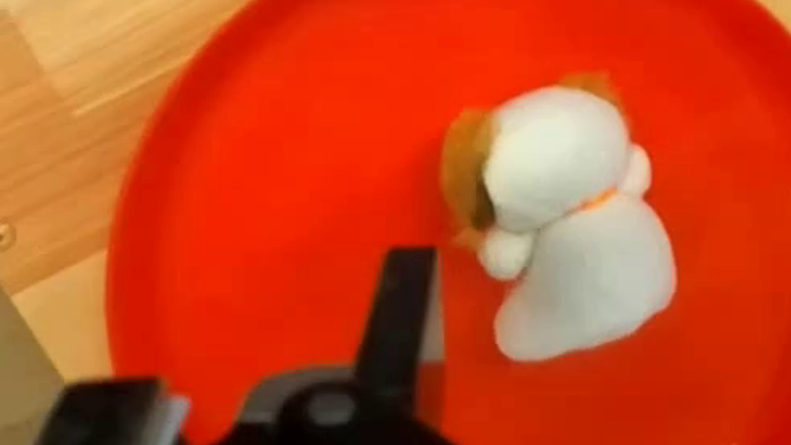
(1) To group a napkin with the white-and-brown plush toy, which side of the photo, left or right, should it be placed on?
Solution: right
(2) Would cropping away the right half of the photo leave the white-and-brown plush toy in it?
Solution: no
